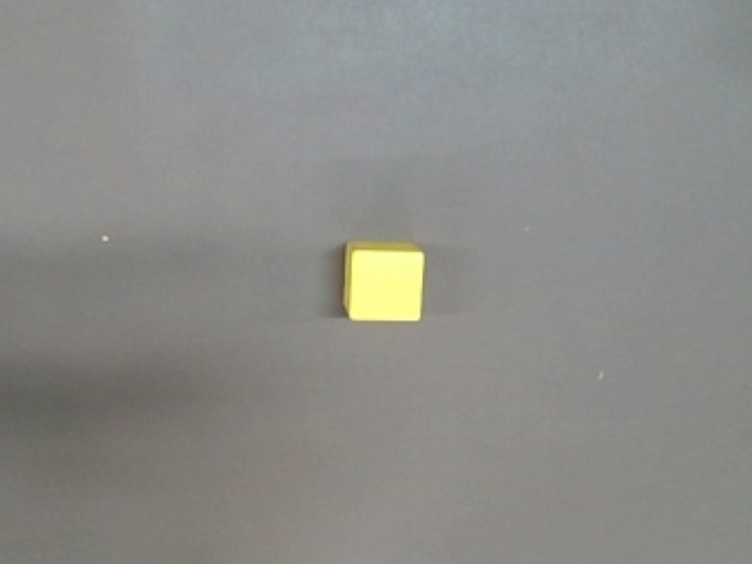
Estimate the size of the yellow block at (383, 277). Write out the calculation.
Real size: about 5.4 cm
Edges: (383, 242), (383, 319)
Size in pixels = 319 - 242 = 77 px
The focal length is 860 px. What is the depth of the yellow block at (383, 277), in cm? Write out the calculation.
Depth = focal length * real size / size in pixels = 860 * 5.4 / 77 = 60.3 cm
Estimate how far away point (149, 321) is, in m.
0.650
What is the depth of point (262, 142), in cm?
62.3
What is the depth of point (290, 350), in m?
0.654
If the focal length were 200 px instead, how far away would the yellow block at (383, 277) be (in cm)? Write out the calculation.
Depth = focal length * real size / size in pixels = 200 * 5.4 / 77 = 14.0 cm
